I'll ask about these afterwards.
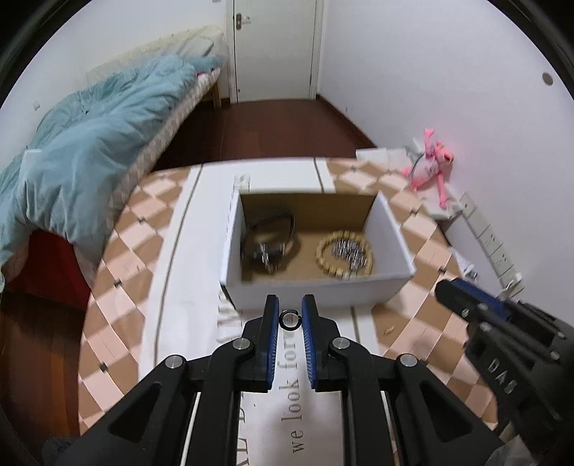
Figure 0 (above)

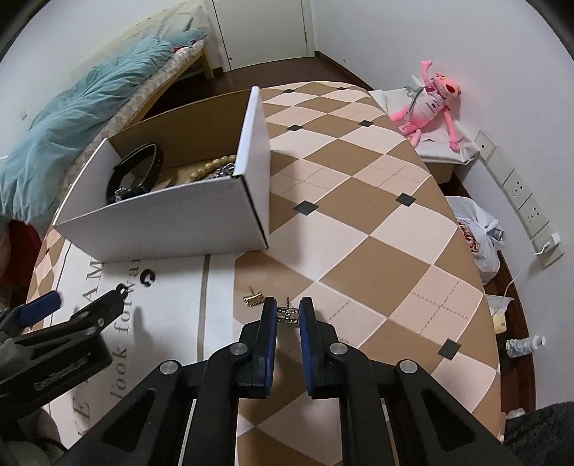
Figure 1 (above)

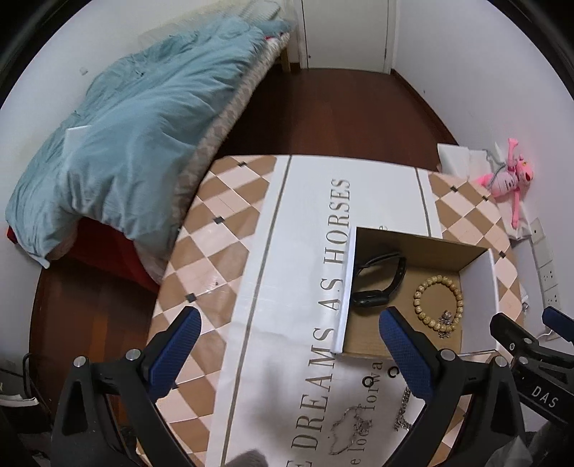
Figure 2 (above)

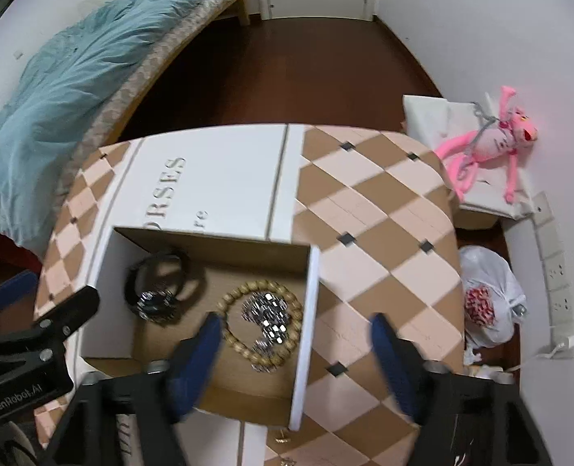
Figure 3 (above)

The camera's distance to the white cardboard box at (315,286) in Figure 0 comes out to 19cm.
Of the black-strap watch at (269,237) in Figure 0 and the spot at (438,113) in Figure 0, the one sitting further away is the spot at (438,113) in Figure 0.
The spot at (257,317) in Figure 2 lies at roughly 25cm from the camera.
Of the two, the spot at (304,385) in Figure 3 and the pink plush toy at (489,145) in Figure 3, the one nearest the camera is the spot at (304,385) in Figure 3.
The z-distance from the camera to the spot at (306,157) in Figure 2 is 36cm.
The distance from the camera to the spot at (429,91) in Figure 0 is 66cm.
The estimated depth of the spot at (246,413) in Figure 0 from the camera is 17cm.
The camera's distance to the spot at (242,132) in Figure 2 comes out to 119cm.
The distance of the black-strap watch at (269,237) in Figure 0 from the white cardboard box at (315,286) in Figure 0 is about 13cm.
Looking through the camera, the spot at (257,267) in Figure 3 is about 22cm away.
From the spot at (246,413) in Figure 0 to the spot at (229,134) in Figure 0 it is 167cm.
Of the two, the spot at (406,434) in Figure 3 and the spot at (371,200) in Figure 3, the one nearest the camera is the spot at (406,434) in Figure 3.
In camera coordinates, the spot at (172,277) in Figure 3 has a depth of 23cm.
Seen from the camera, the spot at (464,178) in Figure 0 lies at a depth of 63cm.
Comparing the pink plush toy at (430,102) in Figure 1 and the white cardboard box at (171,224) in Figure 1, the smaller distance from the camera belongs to the white cardboard box.
